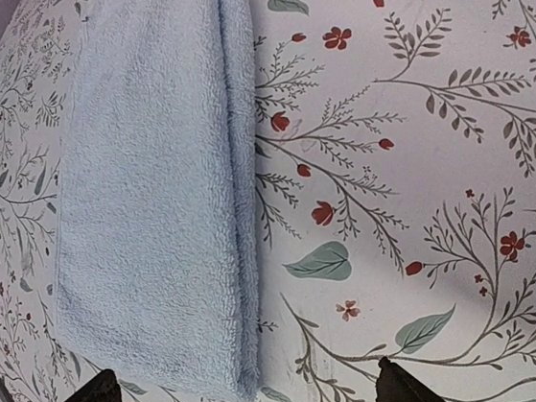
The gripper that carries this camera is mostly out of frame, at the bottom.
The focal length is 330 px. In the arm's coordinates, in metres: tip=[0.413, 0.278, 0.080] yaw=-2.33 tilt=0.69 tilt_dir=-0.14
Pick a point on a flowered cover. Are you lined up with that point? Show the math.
Flowered cover: at (404, 109)
Spot straight below the gripper: (310, 334)
Error right in the image ≈ 0.056 m
Error up in the image ≈ 0.110 m
Image right, in the arm's axes = (cos(yaw), sin(yaw)) = (cos(-2.33), sin(-2.33)) = (-0.688, -0.725)
Image up, in the arm's axes = (-sin(yaw), cos(yaw)) = (0.725, -0.688)
Move = error right · image right + error up · image up = 0.056 · (-0.688, -0.725) + 0.110 · (0.725, -0.688) = (0.041, -0.116) m
New position = tip + move = (0.413, 0.278) + (0.041, -0.116) = (0.454, 0.162) m
Length of the move = √(0.041² + (-0.116)²) = 0.123 m
Lined up (within 0.02 m)? 0.123 ≥ 0.02, so no
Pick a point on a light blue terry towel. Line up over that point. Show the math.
Light blue terry towel: at (157, 296)
Spot straight below the gripper: (310, 334)
Error right in the image ≈ -0.087 m
Error up in the image ≈ 0.018 m
Image right, in the arm's axes = (cos(yaw), sin(yaw)) = (cos(-2.33), sin(-2.33)) = (-0.688, -0.725)
Image up, in the arm's axes = (-sin(yaw), cos(yaw)) = (0.725, -0.688)
Move = error right · image right + error up · image up = -0.087 · (-0.688, -0.725) + 0.018 · (0.725, -0.688) = (0.073, 0.051) m
New position = tip + move = (0.413, 0.278) + (0.073, 0.051) = (0.486, 0.329) m
Length of the move = √(0.073² + 0.051²) = 0.089 m
Lined up before the move (within 0.02 m)? 0.089 ≥ 0.02, so no
